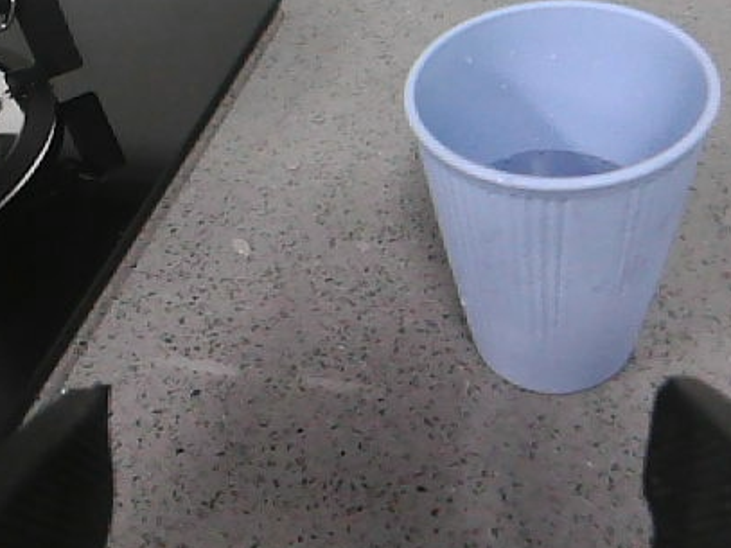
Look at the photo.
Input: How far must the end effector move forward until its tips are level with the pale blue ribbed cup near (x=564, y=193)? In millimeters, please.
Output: 98 millimeters
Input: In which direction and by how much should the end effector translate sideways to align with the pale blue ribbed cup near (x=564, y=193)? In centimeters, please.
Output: right 4.3 centimeters
